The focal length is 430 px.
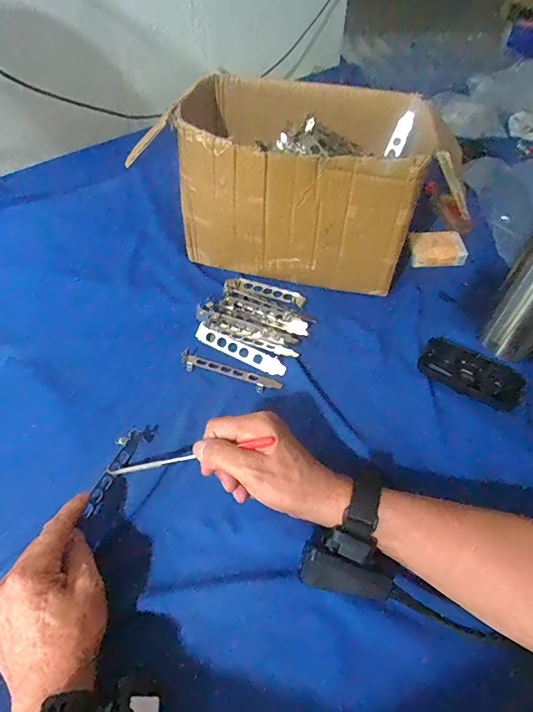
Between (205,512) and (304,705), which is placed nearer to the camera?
(304,705)

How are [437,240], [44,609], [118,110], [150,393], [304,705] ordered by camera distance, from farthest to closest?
1. [118,110]
2. [437,240]
3. [150,393]
4. [304,705]
5. [44,609]

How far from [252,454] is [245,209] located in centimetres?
30.8

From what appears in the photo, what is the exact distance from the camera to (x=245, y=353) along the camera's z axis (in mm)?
524

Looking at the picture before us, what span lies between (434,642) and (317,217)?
435mm

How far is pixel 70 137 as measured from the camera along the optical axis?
3.362ft

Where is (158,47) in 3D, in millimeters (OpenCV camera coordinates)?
(-272, -777, 1091)

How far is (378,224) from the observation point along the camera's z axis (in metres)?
0.515

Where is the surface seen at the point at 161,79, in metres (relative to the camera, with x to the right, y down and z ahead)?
(-0.274, -0.723, 1.132)

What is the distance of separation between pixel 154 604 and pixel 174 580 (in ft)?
0.076

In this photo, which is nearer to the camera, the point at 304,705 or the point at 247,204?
the point at 304,705

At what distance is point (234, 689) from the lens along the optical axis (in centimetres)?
33.1

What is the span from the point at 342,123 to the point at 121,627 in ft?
2.115

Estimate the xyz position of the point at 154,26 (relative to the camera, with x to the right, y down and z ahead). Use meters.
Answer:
(-0.273, -0.800, 1.048)

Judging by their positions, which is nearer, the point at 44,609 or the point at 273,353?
the point at 44,609

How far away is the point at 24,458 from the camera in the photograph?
43.9 cm

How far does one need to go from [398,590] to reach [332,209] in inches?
15.58

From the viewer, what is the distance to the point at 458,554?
33.6 centimetres

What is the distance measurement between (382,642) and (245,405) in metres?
0.251

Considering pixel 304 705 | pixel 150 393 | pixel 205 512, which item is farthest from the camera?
pixel 150 393

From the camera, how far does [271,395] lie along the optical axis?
49.1 centimetres

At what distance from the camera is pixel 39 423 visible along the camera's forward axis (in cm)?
46.0

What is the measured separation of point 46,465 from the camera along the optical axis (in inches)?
17.09
